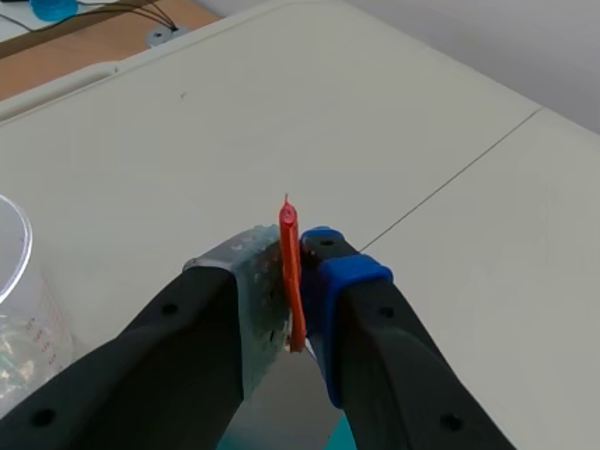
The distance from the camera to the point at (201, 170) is 38 centimetres.
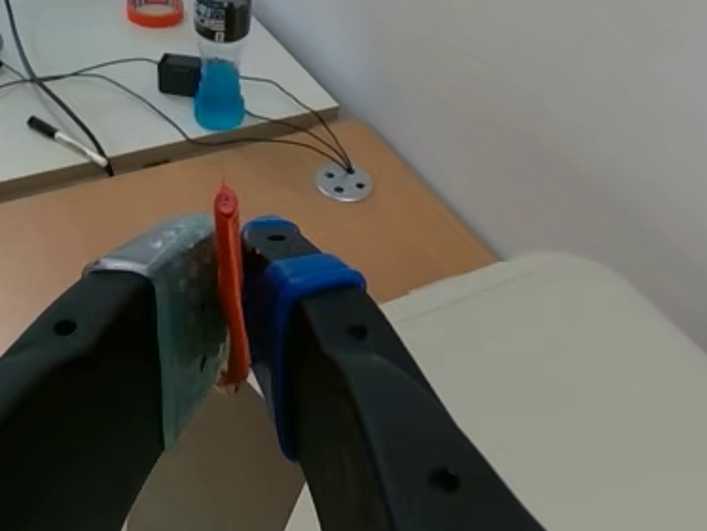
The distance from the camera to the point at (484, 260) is 89 centimetres.
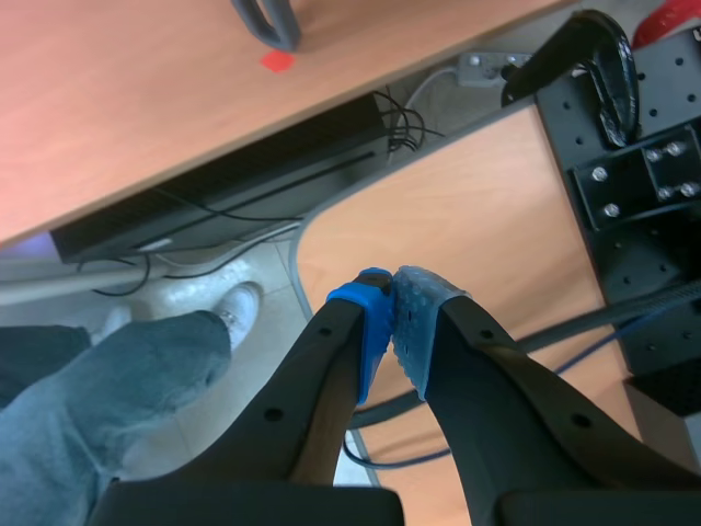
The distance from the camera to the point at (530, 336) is 35 centimetres.
